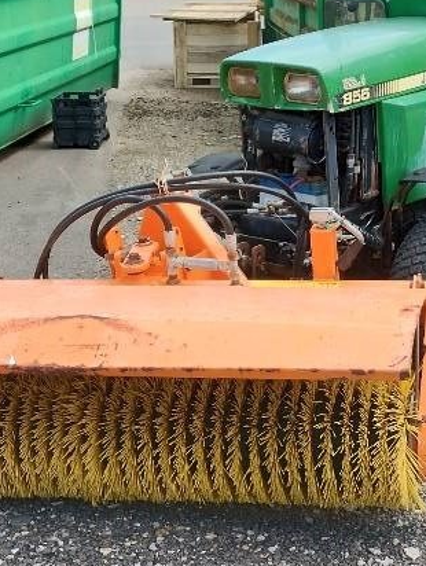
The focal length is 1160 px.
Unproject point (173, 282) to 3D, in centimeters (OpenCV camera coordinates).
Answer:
(-12, 0, 356)

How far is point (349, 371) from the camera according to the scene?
116 inches

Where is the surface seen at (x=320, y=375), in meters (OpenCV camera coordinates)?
(0.27, 0.23, 2.96)

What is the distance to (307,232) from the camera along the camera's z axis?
3891 millimetres

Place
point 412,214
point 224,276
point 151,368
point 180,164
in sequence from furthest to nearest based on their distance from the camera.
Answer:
point 180,164
point 412,214
point 224,276
point 151,368

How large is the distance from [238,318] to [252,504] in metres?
0.58

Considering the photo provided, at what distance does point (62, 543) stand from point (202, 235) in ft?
3.38

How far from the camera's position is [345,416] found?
10.4ft

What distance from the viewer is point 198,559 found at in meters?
3.21

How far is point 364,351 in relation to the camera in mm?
3003

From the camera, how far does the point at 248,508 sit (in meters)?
3.41

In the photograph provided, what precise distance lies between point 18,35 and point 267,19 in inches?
88.2

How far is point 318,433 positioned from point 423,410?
0.99ft

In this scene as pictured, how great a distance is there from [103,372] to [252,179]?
1258 millimetres

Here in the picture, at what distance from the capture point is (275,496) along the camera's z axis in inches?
128

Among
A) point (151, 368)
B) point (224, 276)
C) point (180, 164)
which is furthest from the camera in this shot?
point (180, 164)

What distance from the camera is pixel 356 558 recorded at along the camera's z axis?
3.19 meters

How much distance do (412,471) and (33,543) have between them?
1.06 metres

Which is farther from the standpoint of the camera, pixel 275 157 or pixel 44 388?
pixel 275 157

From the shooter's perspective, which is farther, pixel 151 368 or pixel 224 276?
pixel 224 276

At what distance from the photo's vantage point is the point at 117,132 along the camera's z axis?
9.16 m

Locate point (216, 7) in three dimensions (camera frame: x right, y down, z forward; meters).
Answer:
(0.03, -2.55, 10.62)

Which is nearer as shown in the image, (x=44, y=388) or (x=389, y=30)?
(x=44, y=388)
